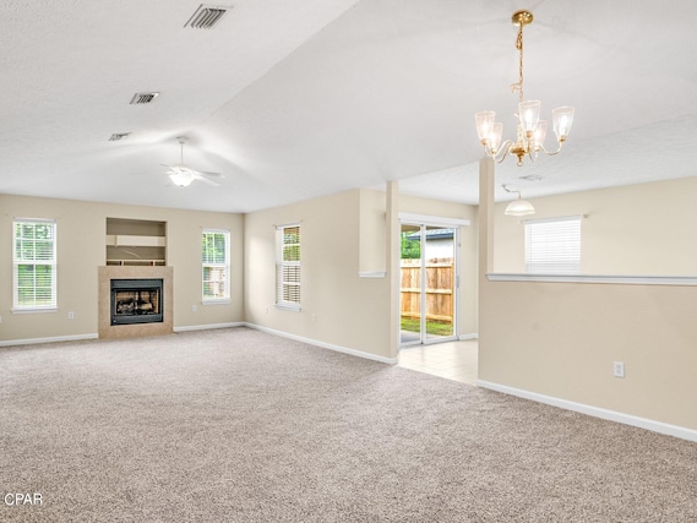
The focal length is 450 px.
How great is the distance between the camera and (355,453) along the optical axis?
303 centimetres

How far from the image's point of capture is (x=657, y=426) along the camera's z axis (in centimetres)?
349

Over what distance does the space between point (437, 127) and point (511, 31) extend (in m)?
1.47

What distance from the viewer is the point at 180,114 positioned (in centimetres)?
379

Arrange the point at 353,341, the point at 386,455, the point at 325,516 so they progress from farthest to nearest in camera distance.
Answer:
the point at 353,341 > the point at 386,455 > the point at 325,516

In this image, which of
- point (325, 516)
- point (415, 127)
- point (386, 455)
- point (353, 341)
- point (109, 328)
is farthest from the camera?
point (109, 328)

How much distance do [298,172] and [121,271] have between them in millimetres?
4286

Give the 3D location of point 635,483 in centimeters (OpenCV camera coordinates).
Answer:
(169, 131, 265)

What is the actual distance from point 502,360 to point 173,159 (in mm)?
4516

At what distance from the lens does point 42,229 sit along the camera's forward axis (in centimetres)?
742

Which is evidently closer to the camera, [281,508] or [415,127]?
[281,508]

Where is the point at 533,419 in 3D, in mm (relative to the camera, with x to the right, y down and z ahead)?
(1553, 1328, 3759)

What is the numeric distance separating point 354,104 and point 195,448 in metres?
2.92

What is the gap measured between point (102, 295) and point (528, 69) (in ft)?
25.0

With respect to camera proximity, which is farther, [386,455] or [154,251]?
[154,251]

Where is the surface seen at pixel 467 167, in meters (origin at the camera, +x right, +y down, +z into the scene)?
(1.44, -1.15, 5.43)

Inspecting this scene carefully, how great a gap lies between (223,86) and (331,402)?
2.87 metres

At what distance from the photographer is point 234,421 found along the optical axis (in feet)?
12.0

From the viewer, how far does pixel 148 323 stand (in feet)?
27.4

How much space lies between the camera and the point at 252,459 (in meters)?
2.93

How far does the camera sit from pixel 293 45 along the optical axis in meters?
2.61

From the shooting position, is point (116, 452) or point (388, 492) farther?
point (116, 452)

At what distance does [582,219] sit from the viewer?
6985mm
